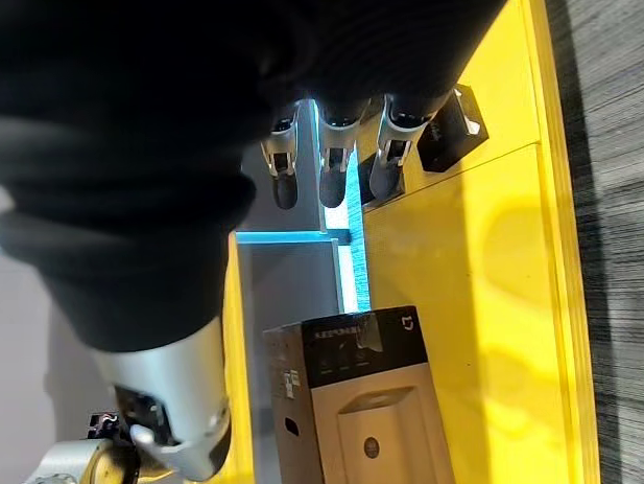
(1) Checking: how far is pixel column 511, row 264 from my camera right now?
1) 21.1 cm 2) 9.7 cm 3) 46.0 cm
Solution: 3
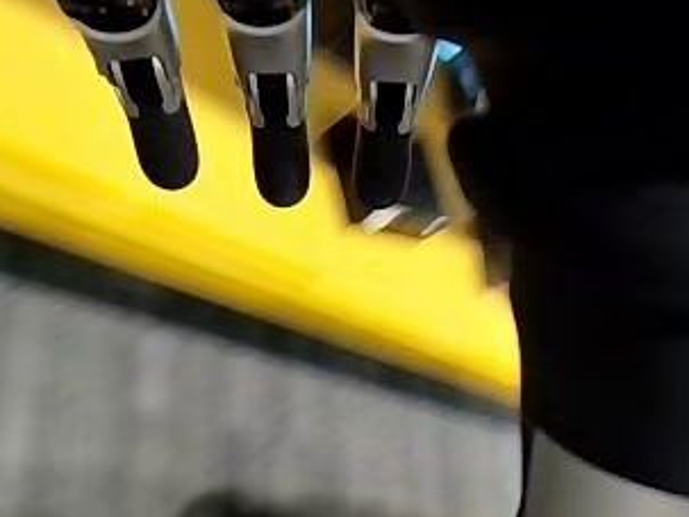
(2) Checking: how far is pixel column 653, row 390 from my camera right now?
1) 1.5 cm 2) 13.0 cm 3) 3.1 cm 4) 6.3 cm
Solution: 4
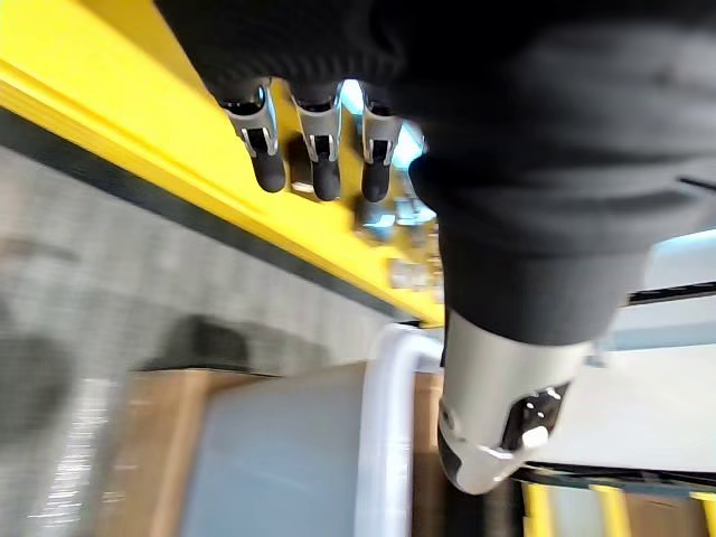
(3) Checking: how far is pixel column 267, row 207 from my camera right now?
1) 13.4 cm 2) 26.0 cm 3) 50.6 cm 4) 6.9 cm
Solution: 3
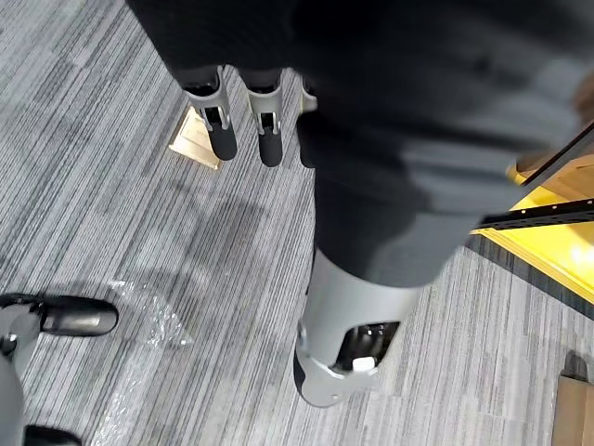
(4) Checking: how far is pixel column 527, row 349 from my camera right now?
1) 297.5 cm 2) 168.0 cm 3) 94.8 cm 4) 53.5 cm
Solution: 3
